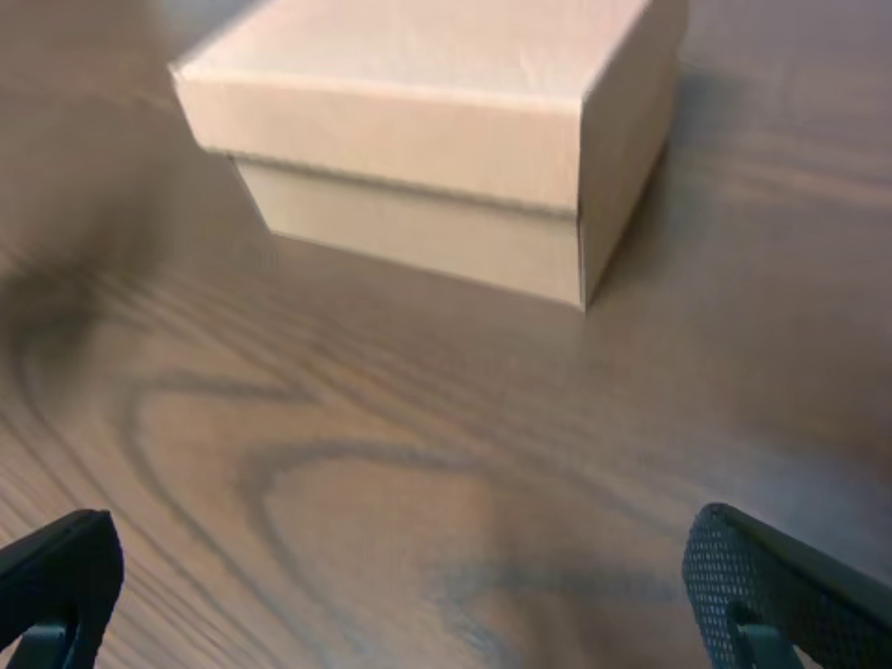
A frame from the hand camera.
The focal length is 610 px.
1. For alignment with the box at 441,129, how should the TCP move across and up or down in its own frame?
The in-plane displacement from the gripper axis to the box at 441,129 amounts to 0.6 in right and 1.9 in up.
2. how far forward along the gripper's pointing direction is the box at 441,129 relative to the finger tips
In the pointing direction, the distance still to close between the jaws and the box at 441,129 is 6.3 in.
